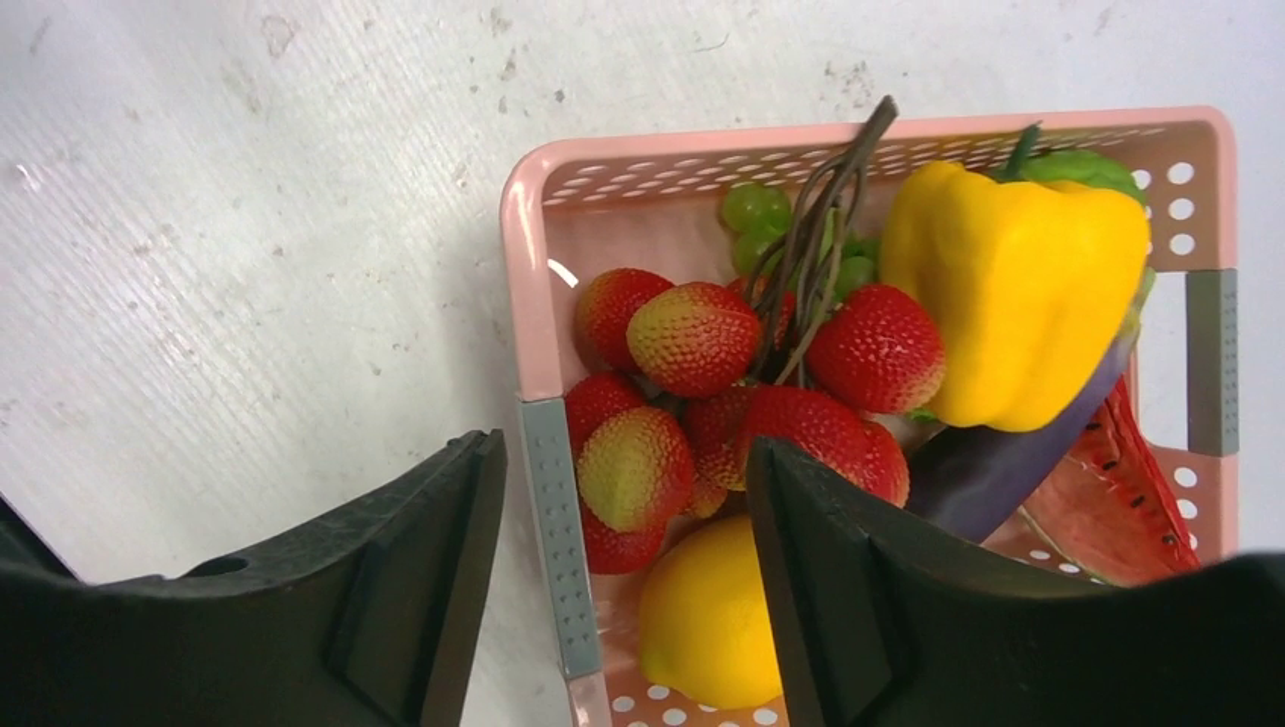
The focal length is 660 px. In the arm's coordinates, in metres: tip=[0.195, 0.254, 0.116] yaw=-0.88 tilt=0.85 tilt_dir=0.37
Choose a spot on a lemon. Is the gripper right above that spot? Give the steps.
Lemon: at (712, 621)
Spot straight below the gripper: (555, 401)
Gap right in the picture ~ 0.048 m
Gap up in the picture ~ -0.074 m
Picture right, in the arm's axes = (cos(yaw), sin(yaw)) = (cos(-0.88), sin(-0.88)) = (0.637, -0.771)
Picture up, in the arm's axes = (-sin(yaw), cos(yaw)) = (0.771, 0.637)
Move = gap right * picture right + gap up * picture up = 0.048 * (0.637, -0.771) + (-0.074) * (0.771, 0.637) = (-0.026, -0.084) m
New position = tip + move = (0.195, 0.254) + (-0.026, -0.084) = (0.169, 0.170) m
Distance to move = sqrt((-0.026)**2 + (-0.084)**2) = 0.088 m
Lined up (within 0.02 m)? 0.088 >= 0.02, so no
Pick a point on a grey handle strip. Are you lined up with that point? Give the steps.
Grey handle strip: at (558, 530)
Spot straight below the gripper: (555, 401)
Gap right in the picture ~ -0.009 m
Gap up in the picture ~ -0.028 m
Picture right, in the arm's axes = (cos(yaw), sin(yaw)) = (cos(-0.88), sin(-0.88)) = (0.637, -0.771)
Picture up, in the arm's axes = (-sin(yaw), cos(yaw)) = (0.771, 0.637)
Move = gap right * picture right + gap up * picture up = -0.009 * (0.637, -0.771) + (-0.028) * (0.771, 0.637) = (-0.027, -0.011) m
New position = tip + move = (0.195, 0.254) + (-0.027, -0.011) = (0.168, 0.243) m
Distance to move = sqrt((-0.027)**2 + (-0.011)**2) = 0.029 m
Lined up (within 0.02 m)? 0.029 >= 0.02, so no
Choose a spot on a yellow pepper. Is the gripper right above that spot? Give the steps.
Yellow pepper: at (1016, 288)
Spot straight below the gripper: (555, 401)
Gap right in the picture ~ 0.129 m
Gap up in the picture ~ 0.038 m
Picture right, in the arm's axes = (cos(yaw), sin(yaw)) = (cos(-0.88), sin(-0.88)) = (0.637, -0.771)
Picture up, in the arm's axes = (-sin(yaw), cos(yaw)) = (0.771, 0.637)
Move = gap right * picture right + gap up * picture up = 0.129 * (0.637, -0.771) + 0.038 * (0.771, 0.637) = (0.111, -0.075) m
New position = tip + move = (0.195, 0.254) + (0.111, -0.075) = (0.306, 0.179) m
Distance to move = sqrt(0.111**2 + (-0.075)**2) = 0.134 m
Lined up (within 0.02 m)? 0.134 >= 0.02, so no
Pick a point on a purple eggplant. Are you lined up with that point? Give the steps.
Purple eggplant: at (985, 470)
Spot straight below the gripper: (555, 401)
Gap right in the picture ~ 0.171 m
Gap up in the picture ~ -0.033 m
Picture right, in the arm's axes = (cos(yaw), sin(yaw)) = (cos(-0.88), sin(-0.88)) = (0.637, -0.771)
Picture up, in the arm's axes = (-sin(yaw), cos(yaw)) = (0.771, 0.637)
Move = gap right * picture right + gap up * picture up = 0.171 * (0.637, -0.771) + (-0.033) * (0.771, 0.637) = (0.083, -0.153) m
New position = tip + move = (0.195, 0.254) + (0.083, -0.153) = (0.278, 0.101) m
Distance to move = sqrt(0.083**2 + (-0.153)**2) = 0.174 m
Lined up (within 0.02 m)? 0.174 >= 0.02, so no
